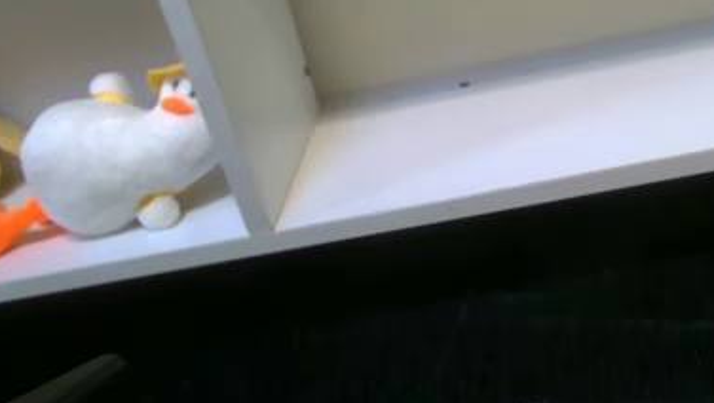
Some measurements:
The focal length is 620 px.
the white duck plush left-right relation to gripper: left
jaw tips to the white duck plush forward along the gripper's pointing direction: 22.3 cm
